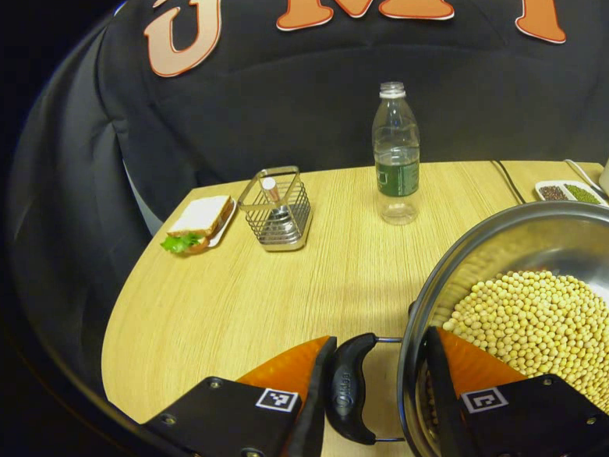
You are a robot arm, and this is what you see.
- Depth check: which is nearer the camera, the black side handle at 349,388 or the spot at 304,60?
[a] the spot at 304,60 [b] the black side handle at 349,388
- [b] the black side handle at 349,388
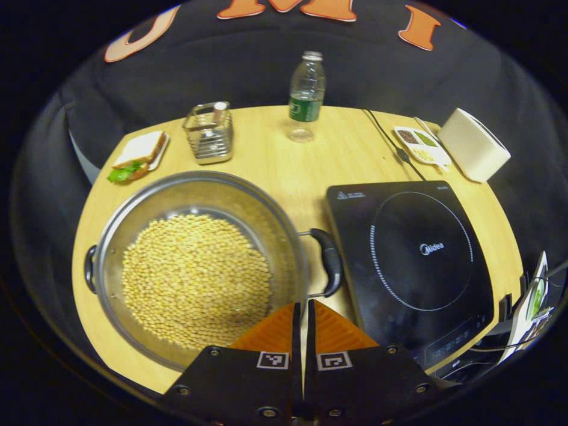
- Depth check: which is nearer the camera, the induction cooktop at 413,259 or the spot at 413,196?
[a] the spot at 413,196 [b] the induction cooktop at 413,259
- [b] the induction cooktop at 413,259
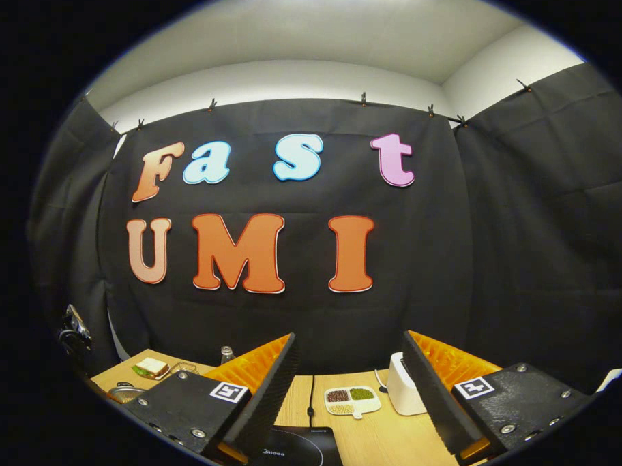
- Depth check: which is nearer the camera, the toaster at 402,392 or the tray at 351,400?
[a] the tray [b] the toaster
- [b] the toaster
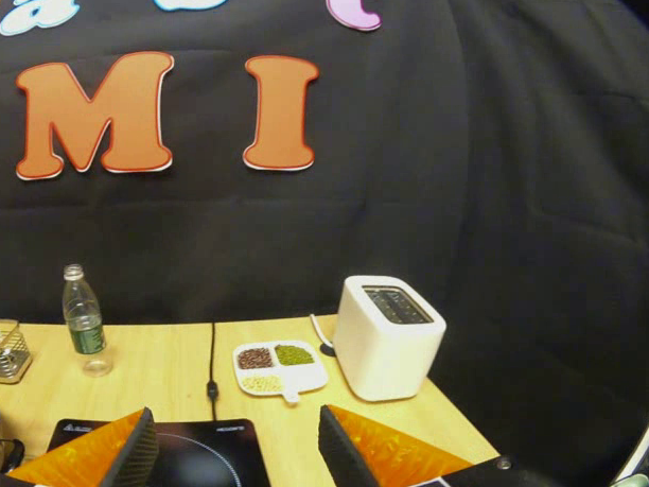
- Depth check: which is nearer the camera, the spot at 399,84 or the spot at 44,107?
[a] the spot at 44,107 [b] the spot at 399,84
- [a] the spot at 44,107
